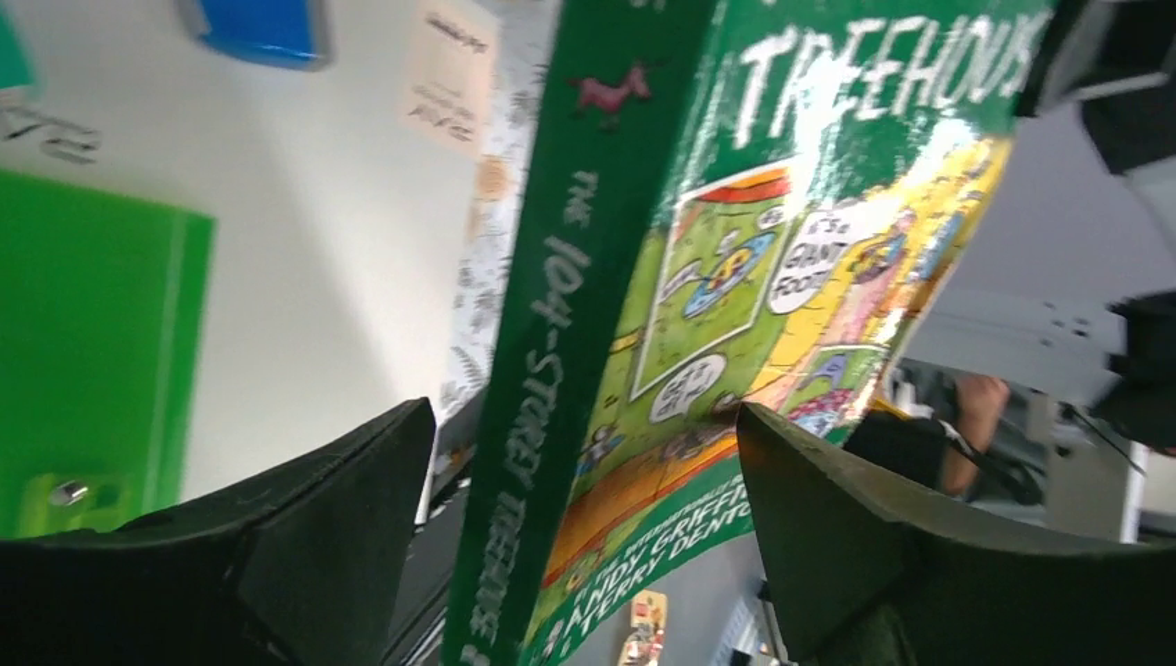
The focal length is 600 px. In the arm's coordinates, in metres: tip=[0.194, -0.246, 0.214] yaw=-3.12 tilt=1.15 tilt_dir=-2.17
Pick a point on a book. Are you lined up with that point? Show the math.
Book: pixel (773, 139)
Going straight down, the gripper lands at: (582, 414)
Gap right in the image: about -0.030 m, ignoring height (the point only appears right of the landing spot because of the viewpoint)
Gap up in the image: about 0.050 m
Image right, in the arm's axes = (cos(yaw), sin(yaw)) = (cos(-3.12), sin(-3.12)) = (-1.000, -0.022)
Image up, in the arm's axes = (-sin(yaw), cos(yaw)) = (0.022, -1.000)
Move = gap right * image right + gap up * image up = -0.030 * (-1.000, -0.022) + 0.050 * (0.022, -1.000) = (0.031, -0.049) m
Goal = tip + move = (0.194, -0.246) + (0.031, -0.049) = (0.225, -0.295) m
Length of the move = sqrt(0.031^2 + (-0.049)^2) = 0.058 m
Lined up (within 0.02 m)? 0.058 >= 0.02, so no
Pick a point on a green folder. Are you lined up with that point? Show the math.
Green folder: pixel (104, 253)
Going straight down, the gripper lands at: (582, 414)
Gap right in the image: about -0.051 m
Gap up in the image: about 0.048 m
Image right, in the arm's axes = (cos(yaw), sin(yaw)) = (cos(-3.12), sin(-3.12)) = (-1.000, -0.022)
Image up, in the arm's axes = (-sin(yaw), cos(yaw)) = (0.022, -1.000)
Move = gap right * image right + gap up * image up = -0.051 * (-1.000, -0.022) + 0.048 * (0.022, -1.000) = (0.052, -0.047) m
Goal = tip + move = (0.194, -0.246) + (0.052, -0.047) = (0.246, -0.293) m
Length of the move = sqrt(0.052^2 + (-0.047)^2) = 0.070 m
Lined up (within 0.02 m)? 0.070 >= 0.02, so no
